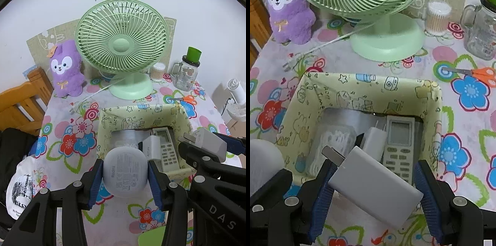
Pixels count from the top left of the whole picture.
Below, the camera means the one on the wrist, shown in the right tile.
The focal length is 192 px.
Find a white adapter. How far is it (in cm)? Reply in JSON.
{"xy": [374, 138], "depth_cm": 25.8}
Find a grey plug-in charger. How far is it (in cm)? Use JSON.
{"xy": [374, 185], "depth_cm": 9.3}
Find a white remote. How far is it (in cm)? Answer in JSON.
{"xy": [399, 144], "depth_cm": 27.8}
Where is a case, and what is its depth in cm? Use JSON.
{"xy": [257, 167], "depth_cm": 12.1}
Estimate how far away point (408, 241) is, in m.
0.23
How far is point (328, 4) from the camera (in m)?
0.25
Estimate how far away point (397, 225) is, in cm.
8.7
